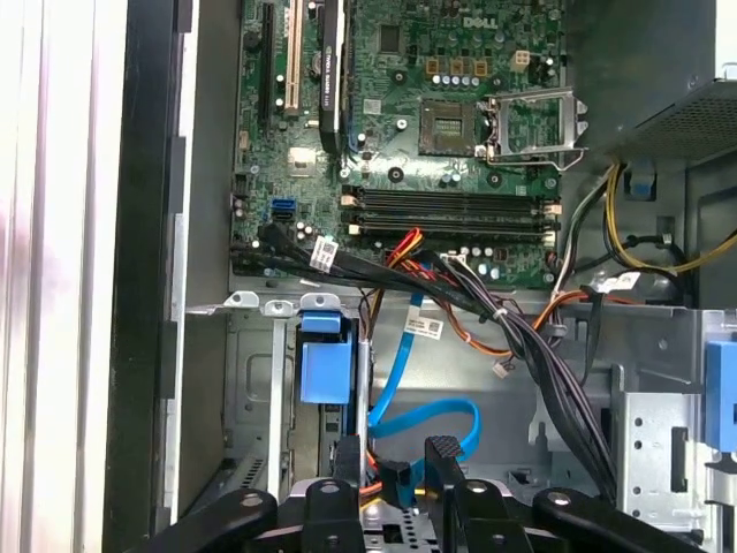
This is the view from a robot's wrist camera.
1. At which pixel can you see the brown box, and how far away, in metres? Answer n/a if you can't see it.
n/a
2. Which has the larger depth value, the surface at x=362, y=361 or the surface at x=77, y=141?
The surface at x=77, y=141 is the farther one.
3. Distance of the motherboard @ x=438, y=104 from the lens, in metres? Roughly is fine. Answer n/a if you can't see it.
0.35 meters or so.
